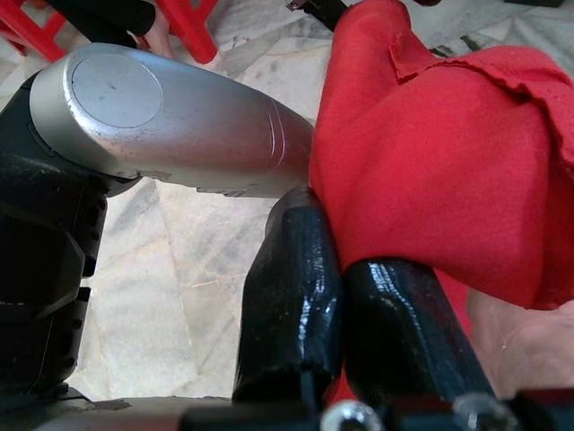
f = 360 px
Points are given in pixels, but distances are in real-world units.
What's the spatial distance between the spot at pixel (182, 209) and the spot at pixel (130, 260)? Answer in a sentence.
Measured point to point, the spot at pixel (182, 209) and the spot at pixel (130, 260) are 7.4 in apart.
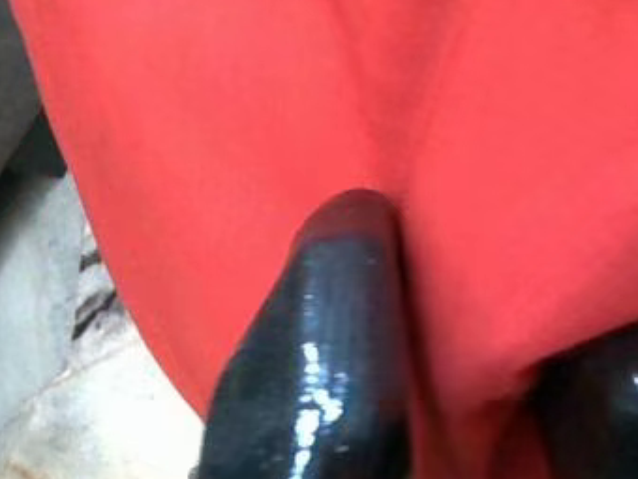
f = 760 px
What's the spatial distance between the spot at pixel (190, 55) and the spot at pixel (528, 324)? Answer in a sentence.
Measured point to point, the spot at pixel (190, 55) and the spot at pixel (528, 324) are 3.4 in apart.
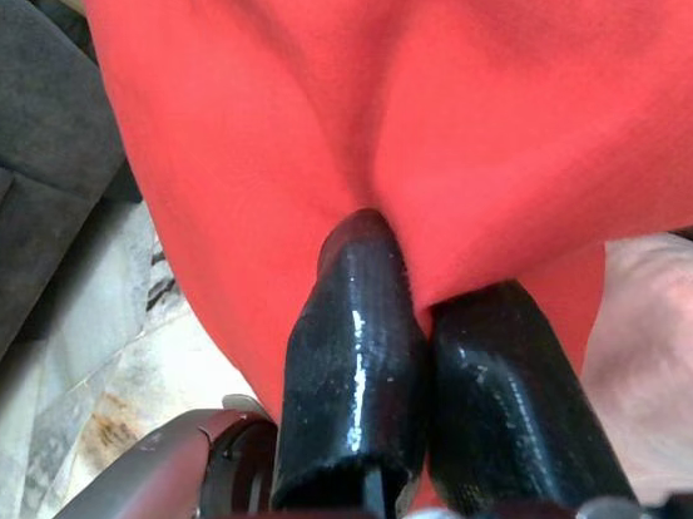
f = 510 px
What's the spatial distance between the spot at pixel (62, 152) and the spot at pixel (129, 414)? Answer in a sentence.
Measured point to point, the spot at pixel (62, 152) and the spot at pixel (129, 414) are 17.1 in apart.
